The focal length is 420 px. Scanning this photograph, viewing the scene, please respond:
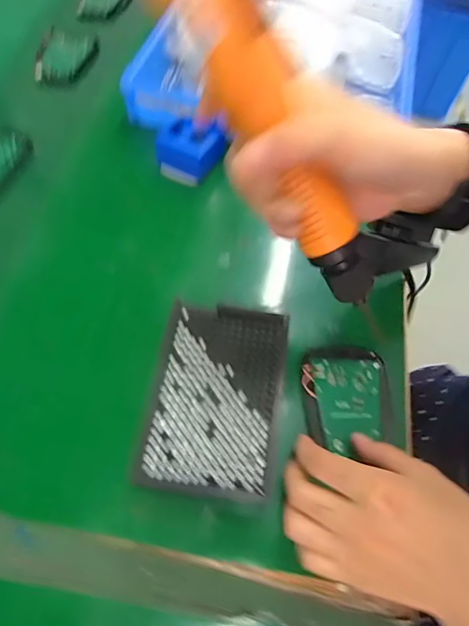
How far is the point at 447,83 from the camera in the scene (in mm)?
1817

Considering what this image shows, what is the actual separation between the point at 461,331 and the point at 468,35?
3.871ft

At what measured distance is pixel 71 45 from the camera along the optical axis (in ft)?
1.722

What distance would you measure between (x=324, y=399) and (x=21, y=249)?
314mm

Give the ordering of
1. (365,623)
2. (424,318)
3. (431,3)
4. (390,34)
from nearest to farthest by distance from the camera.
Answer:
(365,623), (390,34), (424,318), (431,3)

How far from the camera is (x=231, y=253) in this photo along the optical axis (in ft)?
1.228

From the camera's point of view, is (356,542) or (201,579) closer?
(356,542)

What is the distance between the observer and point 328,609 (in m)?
0.243

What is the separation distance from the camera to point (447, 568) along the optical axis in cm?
20.0

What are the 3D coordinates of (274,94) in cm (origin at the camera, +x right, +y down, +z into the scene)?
(1.9, -10.2, 19.8)

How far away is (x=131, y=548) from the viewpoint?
25.7cm

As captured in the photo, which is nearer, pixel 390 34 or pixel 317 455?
pixel 317 455

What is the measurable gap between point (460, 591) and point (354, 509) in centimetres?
5.9

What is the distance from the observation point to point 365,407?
0.993 feet

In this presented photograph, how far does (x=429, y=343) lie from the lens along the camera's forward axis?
1.286 metres

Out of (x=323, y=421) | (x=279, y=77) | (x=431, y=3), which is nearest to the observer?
(x=279, y=77)

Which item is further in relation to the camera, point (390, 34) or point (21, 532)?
point (390, 34)

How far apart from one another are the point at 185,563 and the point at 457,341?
124.5 centimetres

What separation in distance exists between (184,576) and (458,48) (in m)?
2.075

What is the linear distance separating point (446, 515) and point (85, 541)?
21.0 cm

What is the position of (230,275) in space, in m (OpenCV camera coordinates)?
(-0.004, -0.033, 0.376)

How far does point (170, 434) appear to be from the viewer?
28.0 cm

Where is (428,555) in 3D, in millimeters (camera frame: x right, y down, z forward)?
(96, 121, 203)
